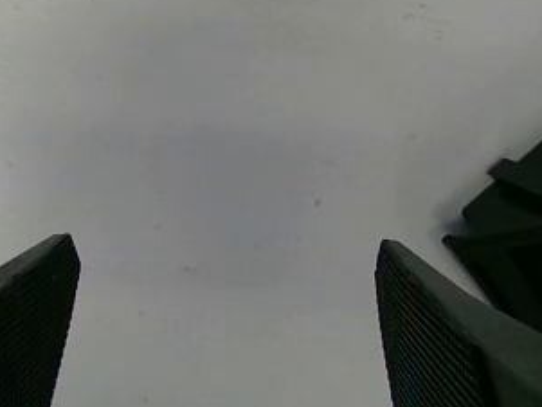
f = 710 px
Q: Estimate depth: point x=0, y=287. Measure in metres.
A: About 0.111 m.
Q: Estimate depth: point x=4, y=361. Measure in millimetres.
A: About 109 mm.
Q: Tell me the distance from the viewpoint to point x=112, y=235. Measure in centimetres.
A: About 35.8 cm.
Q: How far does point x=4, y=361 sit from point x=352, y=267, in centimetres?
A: About 30.8 cm.
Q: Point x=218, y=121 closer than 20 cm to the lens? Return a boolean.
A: False
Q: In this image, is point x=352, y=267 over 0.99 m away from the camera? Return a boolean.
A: False
